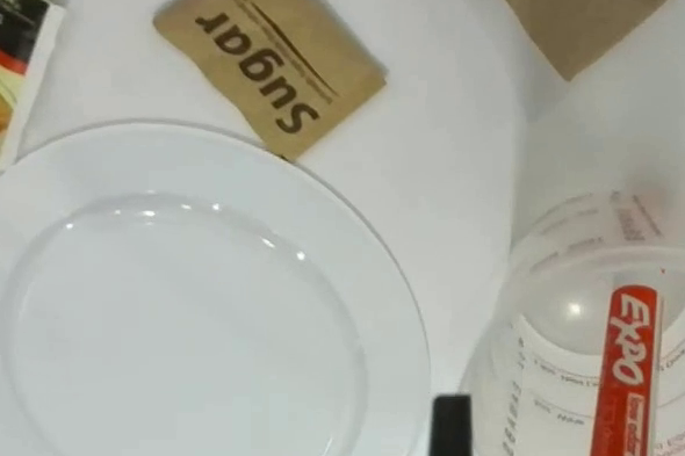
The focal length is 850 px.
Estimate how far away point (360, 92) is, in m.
0.280
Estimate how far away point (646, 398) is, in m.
0.240
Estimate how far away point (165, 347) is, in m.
0.324
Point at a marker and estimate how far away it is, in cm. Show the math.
Pixel: (625, 386)
Endpoints: (596, 412), (651, 418)
Apparent size = sqrt((651 - 596)^2 + (418 - 412)^2) = 55 px
Actual size: about 1.5 cm
Distance = focal length * actual size / apparent size = 850 * 1.5 / 55 = 23.2 cm
